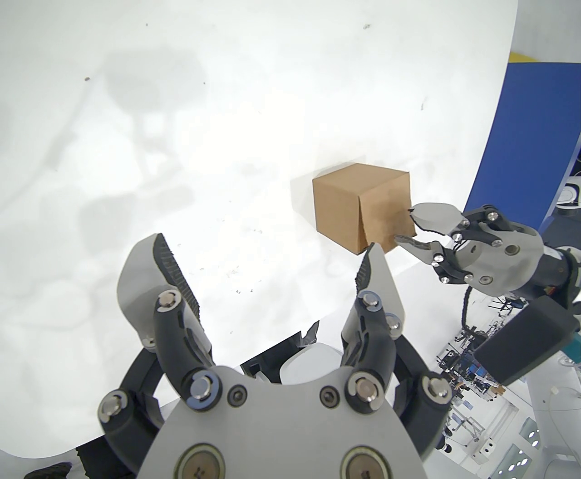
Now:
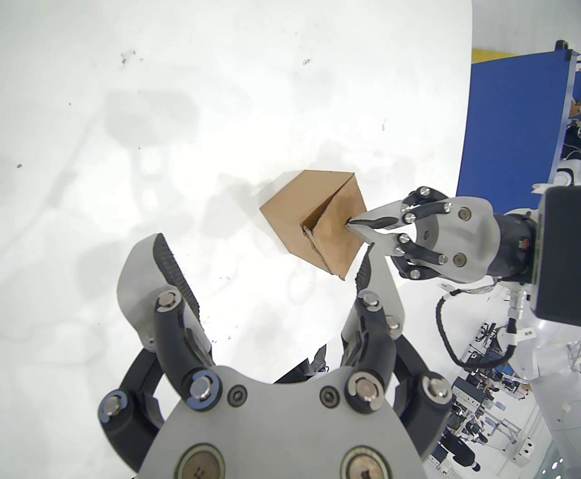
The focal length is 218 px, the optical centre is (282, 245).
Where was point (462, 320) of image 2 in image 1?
[445, 319]
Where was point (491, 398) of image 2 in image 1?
[460, 396]
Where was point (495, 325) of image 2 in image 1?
[476, 328]
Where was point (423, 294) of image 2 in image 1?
[413, 290]
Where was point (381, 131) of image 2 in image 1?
[416, 121]
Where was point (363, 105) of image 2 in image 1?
[406, 93]
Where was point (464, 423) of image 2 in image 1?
hidden
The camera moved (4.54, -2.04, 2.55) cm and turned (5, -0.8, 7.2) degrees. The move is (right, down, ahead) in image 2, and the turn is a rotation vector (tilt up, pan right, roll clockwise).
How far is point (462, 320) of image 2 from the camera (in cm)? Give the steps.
Same point in image 1: (445, 319)
Lens distortion: too large to triangulate
Depth by eye ≈ 375.3 cm
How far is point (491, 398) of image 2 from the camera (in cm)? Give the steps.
Same point in image 1: (460, 396)
Lens distortion: too large to triangulate
Depth by eye ≈ 514.7 cm
